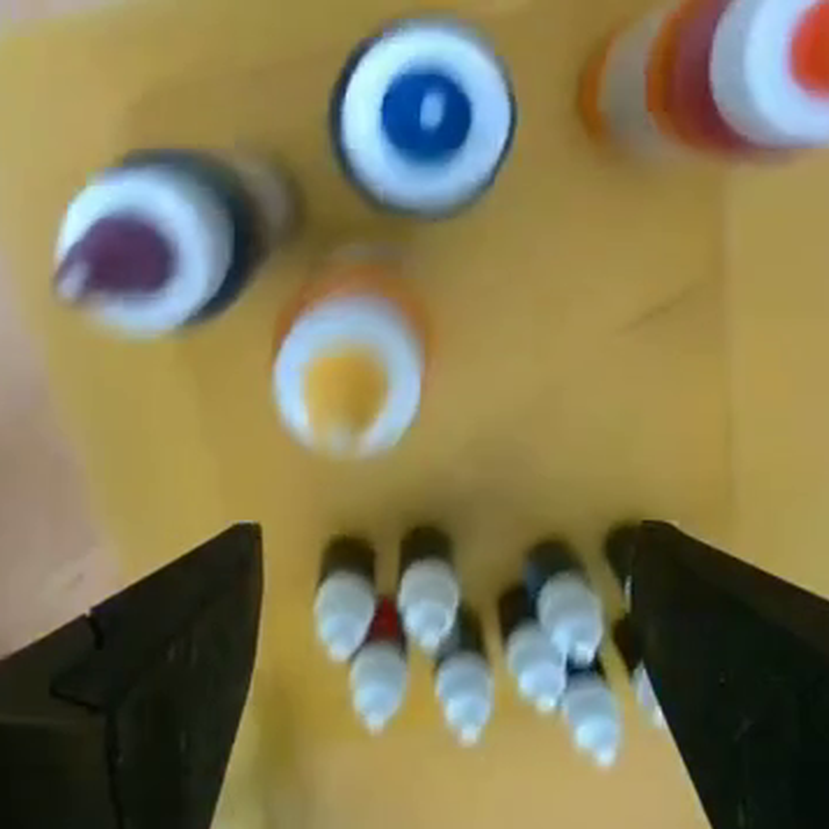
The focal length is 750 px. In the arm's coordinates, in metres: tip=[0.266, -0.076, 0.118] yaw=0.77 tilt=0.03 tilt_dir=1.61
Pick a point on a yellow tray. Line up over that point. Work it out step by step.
Yellow tray: at (662, 303)
Spot straight below the gripper: (379, 356)
Gap right in the image ≈ 0.083 m
Gap up in the image ≈ 0.017 m
Image right, in the arm's axes = (cos(yaw), sin(yaw)) = (cos(0.77), sin(0.77)) = (0.718, 0.696)
Image up, in the arm's axes = (-sin(yaw), cos(yaw)) = (-0.696, 0.718)
Move = gap right · image right + gap up · image up = 0.083 · (0.718, 0.696) + 0.017 · (-0.696, 0.718) = (0.048, 0.070) m
Target = tip + move = (0.266, -0.076) + (0.048, 0.070) = (0.314, -0.006) m
Length of the move = √(0.048² + 0.070²) = 0.085 m
Lined up already (within 0.02 m)? 0.085 ≥ 0.02, so no
